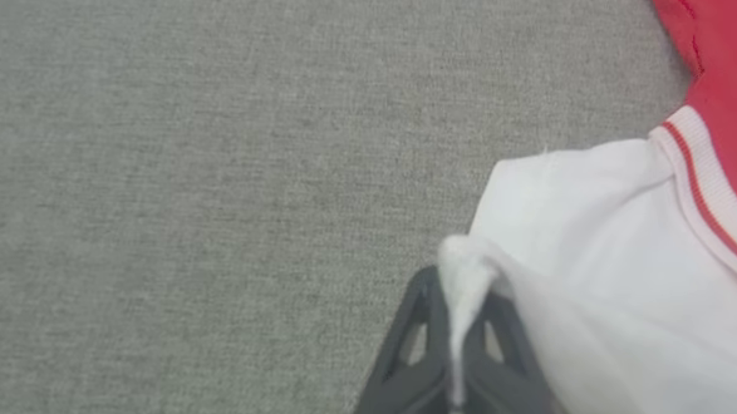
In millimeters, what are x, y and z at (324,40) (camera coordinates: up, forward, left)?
(57, 221, 15)

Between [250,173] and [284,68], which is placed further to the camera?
[284,68]

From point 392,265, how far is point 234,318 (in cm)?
4.2

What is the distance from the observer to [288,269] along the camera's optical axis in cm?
16.9

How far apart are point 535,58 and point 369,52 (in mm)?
57

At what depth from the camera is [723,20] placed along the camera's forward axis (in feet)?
0.701

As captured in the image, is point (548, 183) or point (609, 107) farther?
point (609, 107)

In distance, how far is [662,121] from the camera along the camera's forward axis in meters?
0.189

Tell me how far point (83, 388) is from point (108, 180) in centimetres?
6.2

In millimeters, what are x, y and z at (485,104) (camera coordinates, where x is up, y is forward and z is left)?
(33, 198, -38)

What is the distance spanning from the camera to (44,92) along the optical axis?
0.215 meters

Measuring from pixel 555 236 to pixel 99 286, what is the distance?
0.120 m

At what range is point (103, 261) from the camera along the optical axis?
0.574 feet

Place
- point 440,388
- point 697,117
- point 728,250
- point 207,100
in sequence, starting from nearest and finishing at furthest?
point 440,388
point 728,250
point 697,117
point 207,100

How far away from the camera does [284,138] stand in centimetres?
19.5

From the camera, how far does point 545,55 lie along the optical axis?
0.691ft

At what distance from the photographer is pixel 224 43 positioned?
0.224 meters

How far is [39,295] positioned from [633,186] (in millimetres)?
163

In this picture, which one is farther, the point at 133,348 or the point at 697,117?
the point at 697,117

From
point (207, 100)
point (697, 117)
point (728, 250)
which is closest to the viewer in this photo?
point (728, 250)

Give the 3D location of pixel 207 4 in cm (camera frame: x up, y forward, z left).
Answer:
(7.3, 23.9, 5.7)

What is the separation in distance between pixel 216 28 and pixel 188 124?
4.7 cm

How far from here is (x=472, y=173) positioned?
0.596 ft
